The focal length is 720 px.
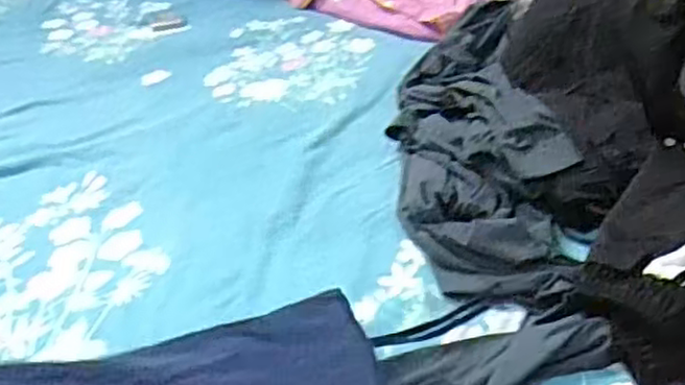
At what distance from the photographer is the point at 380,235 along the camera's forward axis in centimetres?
68.1

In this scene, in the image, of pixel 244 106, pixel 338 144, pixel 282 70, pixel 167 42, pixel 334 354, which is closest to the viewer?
pixel 334 354

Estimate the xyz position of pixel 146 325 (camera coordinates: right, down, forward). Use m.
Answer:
(-0.164, 0.111, 0.619)

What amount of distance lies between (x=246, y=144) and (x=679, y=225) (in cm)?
49.5

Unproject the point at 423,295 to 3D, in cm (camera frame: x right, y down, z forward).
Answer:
(6.8, 8.7, 60.3)

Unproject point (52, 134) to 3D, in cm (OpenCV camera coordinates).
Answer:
(-38.0, -7.7, 96.3)

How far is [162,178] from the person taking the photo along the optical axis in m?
0.813

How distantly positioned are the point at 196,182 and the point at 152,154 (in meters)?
0.098

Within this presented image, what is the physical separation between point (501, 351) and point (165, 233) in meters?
0.364

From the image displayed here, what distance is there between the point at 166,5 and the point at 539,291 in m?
1.006

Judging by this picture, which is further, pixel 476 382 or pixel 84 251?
pixel 84 251

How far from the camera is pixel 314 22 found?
3.845 ft

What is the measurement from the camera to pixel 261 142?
33.78 inches

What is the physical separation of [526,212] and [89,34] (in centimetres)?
87.1

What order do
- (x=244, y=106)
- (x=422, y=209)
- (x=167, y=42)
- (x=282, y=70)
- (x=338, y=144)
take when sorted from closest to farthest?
1. (x=422, y=209)
2. (x=338, y=144)
3. (x=244, y=106)
4. (x=282, y=70)
5. (x=167, y=42)

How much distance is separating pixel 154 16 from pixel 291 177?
0.655 metres

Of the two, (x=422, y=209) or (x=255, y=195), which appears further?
(x=255, y=195)

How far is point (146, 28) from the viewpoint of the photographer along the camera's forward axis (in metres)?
1.240

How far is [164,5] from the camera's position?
1338mm

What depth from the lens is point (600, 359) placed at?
508mm

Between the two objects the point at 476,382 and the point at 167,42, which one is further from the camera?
the point at 167,42

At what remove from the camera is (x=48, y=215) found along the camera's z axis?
2.566 ft

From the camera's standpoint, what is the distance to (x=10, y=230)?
76.7 cm
